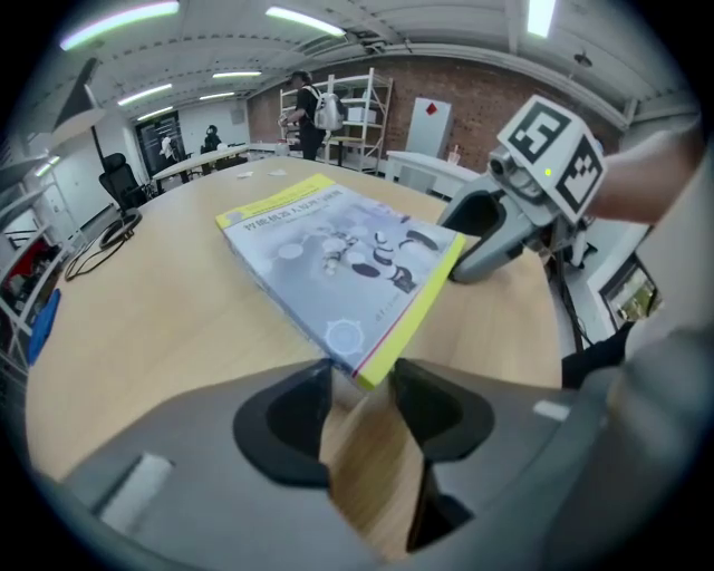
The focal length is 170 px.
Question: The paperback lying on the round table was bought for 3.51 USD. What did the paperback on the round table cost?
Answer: It cost 3.51 USD.

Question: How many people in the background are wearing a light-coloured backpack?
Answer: Just one person is wearing a light-coloured backpack.

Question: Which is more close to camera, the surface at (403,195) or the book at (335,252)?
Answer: Going with the book at (335,252).

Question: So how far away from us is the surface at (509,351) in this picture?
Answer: It's roughly 0.107 m from the lens.

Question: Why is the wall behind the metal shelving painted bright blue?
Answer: It isn't bright blue; the wall behind the shelving is reddish-brown brick.

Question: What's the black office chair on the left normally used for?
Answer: It's normally used for sitting on, typically at a desk.

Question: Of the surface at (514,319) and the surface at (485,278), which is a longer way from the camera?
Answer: The surface at (485,278) lies farther out.

